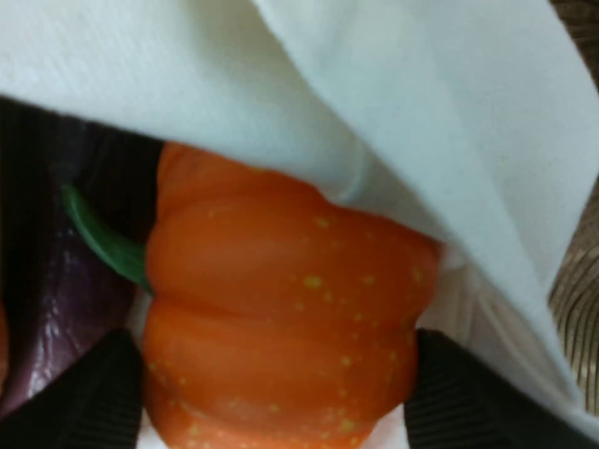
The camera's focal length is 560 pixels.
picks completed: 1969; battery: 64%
<question>Work out which of the thin green stem at pixel (102,239) and the pumpkin at pixel (292,281) is closer to the camera. Answer in a sentence.</question>
<answer>It's the pumpkin.</answer>
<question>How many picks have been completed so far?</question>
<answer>So far, 1969 picks have been completed.</answer>
<question>From the camera, how far is the surface at (373,280)? Tell me briefly.</question>
<answer>Roughly 89mm.</answer>
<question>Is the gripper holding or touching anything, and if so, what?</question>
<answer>The gripper's dark fingers are on either side of a ribbed orange object that looks like a pumpkin, and they seem to be gripping it.</answer>
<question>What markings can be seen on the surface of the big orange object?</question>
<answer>small yellowish spots</answer>
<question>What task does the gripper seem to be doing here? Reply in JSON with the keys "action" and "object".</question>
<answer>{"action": "grasping", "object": "orange pumpkin-like item"}</answer>
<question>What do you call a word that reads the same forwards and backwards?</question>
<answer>a palindrome</answer>
<question>Estimate how far from the lens the spot at pixel (55,299) is. Tell me briefly.</question>
<answer>Depth: 122mm.</answer>
